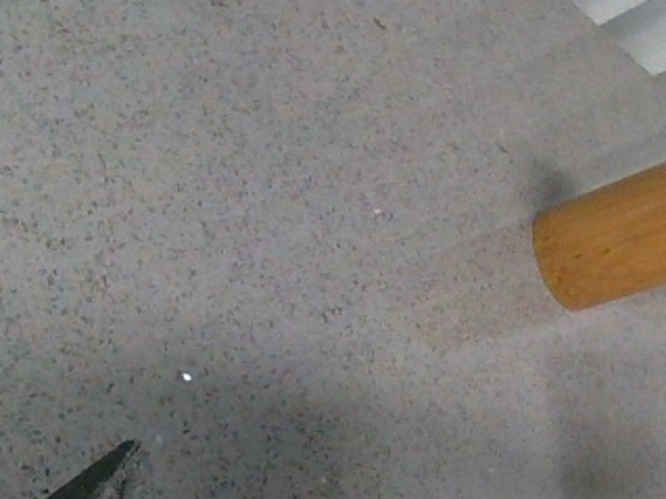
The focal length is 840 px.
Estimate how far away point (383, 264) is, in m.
0.45
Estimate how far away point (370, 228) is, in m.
0.45
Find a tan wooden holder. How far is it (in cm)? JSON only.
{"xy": [650, 230], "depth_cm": 53.3}
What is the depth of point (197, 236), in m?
0.35
